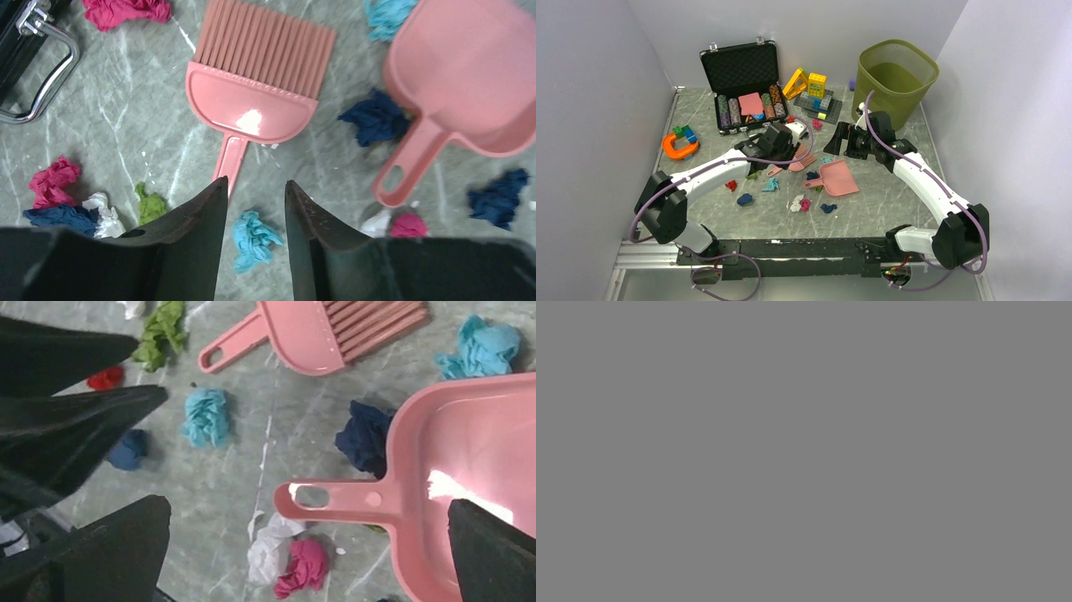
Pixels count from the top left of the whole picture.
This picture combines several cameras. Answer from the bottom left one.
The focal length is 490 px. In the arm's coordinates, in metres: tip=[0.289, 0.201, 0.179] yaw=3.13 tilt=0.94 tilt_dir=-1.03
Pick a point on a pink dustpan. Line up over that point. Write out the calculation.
Pink dustpan: at (524, 471)
Going straight down, the gripper lands at: (484, 451)
Error right in the picture ≈ 0.024 m
Error up in the picture ≈ -0.010 m
Picture right, in the arm's axes = (cos(yaw), sin(yaw)) = (cos(3.13), sin(3.13)) = (-1.000, 0.012)
Picture up, in the arm's axes = (-sin(yaw), cos(yaw)) = (-0.012, -1.000)
Move = error right × picture right + error up × picture up = 0.024 × (-1.000, 0.012) + (-0.010) × (-0.012, -1.000) = (-0.024, 0.010) m
Target = tip + move = (0.289, 0.201) + (-0.024, 0.010) = (0.265, 0.211) m
Length of the move = √((-0.024)² + 0.010²) = 0.026 m
Lined up before moving (within 0.02 m)? 0.026 ≥ 0.02, so no
